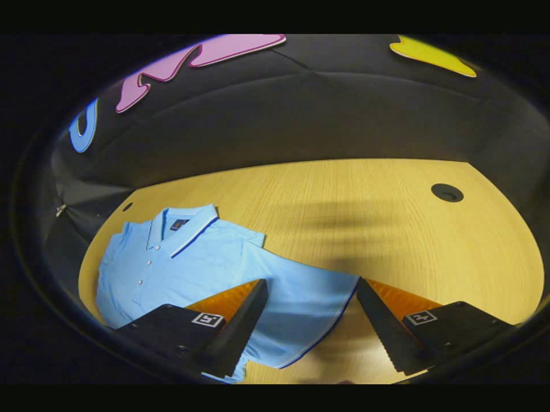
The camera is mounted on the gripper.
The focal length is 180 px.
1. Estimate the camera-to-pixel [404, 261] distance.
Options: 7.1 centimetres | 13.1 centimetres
13.1 centimetres
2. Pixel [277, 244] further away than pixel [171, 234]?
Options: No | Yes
No
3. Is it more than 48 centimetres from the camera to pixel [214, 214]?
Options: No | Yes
No
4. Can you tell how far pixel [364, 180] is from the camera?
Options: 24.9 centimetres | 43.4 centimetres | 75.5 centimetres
24.9 centimetres
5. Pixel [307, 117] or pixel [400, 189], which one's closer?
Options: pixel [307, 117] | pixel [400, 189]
pixel [400, 189]
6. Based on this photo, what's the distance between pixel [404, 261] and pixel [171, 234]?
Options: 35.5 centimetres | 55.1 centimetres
35.5 centimetres
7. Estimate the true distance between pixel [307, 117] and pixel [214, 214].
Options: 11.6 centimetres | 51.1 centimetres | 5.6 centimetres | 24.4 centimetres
24.4 centimetres
